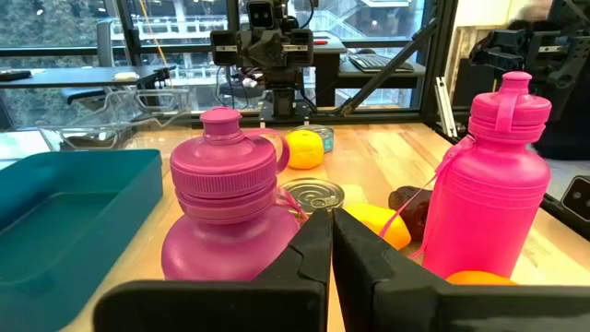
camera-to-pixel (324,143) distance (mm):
516
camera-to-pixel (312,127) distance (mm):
572
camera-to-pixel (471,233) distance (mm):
253
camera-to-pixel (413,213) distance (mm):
345
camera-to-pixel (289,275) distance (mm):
60
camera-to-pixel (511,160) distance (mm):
227
